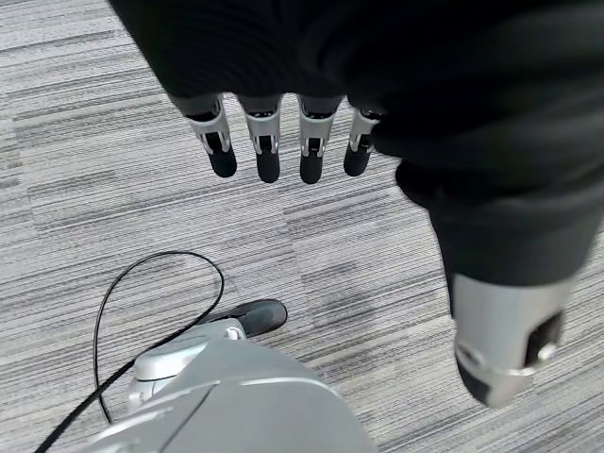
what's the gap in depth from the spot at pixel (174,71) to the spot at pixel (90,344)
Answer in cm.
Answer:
Approx. 47.1 centimetres
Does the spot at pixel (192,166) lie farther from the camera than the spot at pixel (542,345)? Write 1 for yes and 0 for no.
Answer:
1
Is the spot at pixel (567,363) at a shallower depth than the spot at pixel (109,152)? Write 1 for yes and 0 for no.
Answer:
0
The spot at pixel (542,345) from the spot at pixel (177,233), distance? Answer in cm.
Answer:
Approx. 60.2 centimetres
